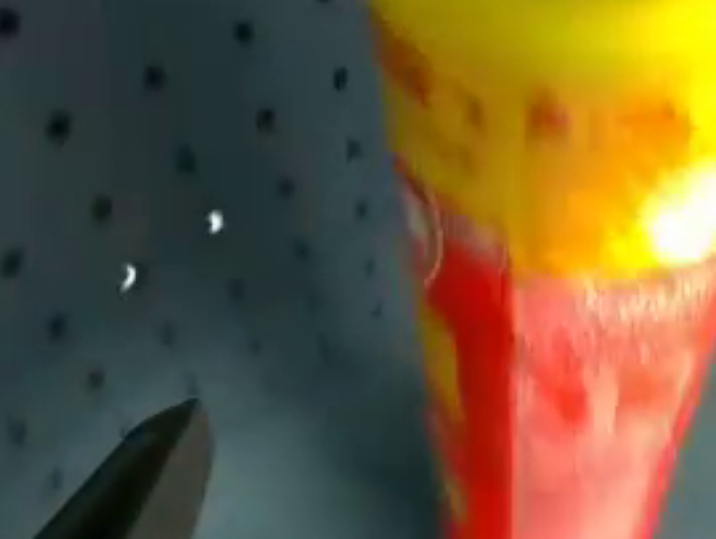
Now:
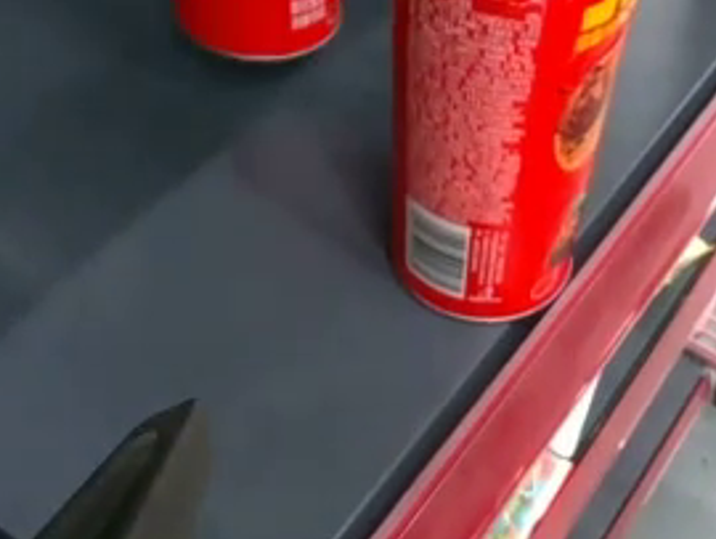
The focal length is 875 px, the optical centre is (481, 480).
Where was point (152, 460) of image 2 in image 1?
on the gripper
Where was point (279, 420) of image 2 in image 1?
out of view
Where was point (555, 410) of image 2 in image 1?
out of view
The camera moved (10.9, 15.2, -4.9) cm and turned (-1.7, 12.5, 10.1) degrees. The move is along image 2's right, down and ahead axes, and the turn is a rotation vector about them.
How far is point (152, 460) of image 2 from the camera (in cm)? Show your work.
Same point in image 1: it moves with the camera, so can't triangulate
Depth ≈ 10.9 cm
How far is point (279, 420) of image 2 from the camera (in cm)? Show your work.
Same point in image 1: out of view, so can't triangulate
Depth ≈ 28.2 cm
